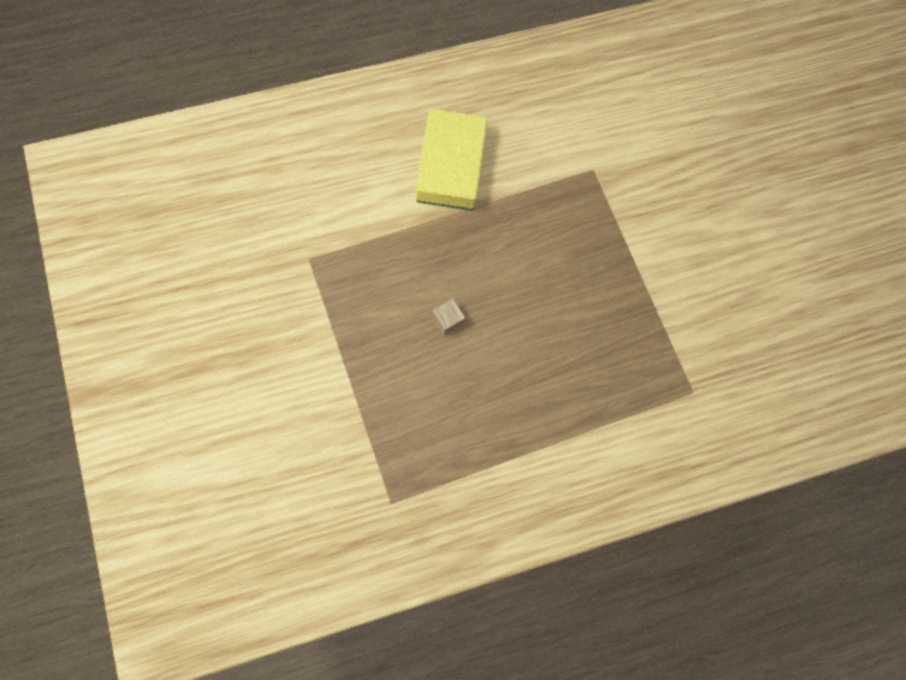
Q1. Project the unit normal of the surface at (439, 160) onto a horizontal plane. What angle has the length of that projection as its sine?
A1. approximately 0 degrees

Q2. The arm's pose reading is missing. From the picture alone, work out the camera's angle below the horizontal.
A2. approximately 74 degrees

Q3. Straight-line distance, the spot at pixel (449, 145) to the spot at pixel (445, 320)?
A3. approximately 21 cm

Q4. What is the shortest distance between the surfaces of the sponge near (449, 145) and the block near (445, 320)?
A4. approximately 12 cm

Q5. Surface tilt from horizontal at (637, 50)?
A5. approximately 0 degrees

